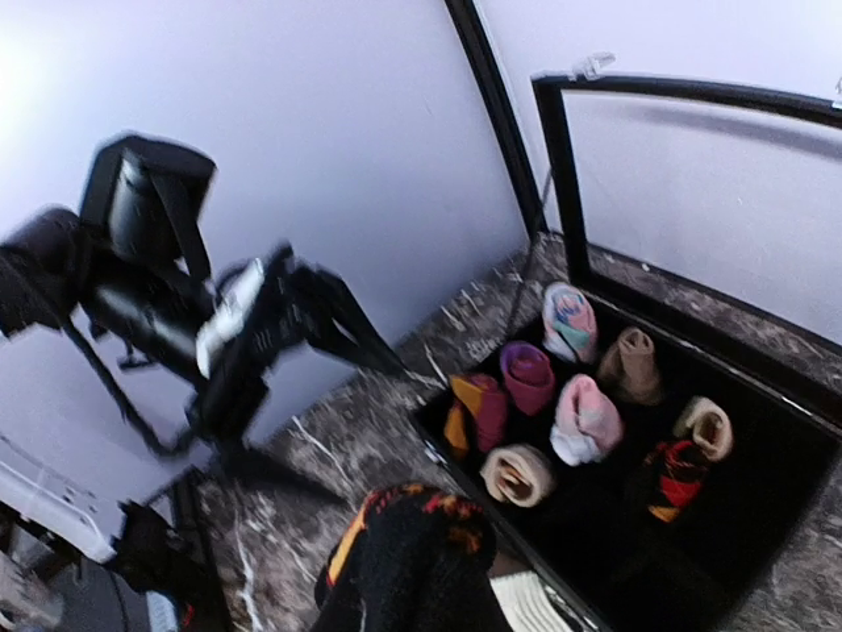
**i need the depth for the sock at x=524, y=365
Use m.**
About 0.425 m.

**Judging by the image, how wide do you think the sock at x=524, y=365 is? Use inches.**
About 1.9 in.

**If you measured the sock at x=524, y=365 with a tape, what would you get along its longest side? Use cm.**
About 7.2 cm.

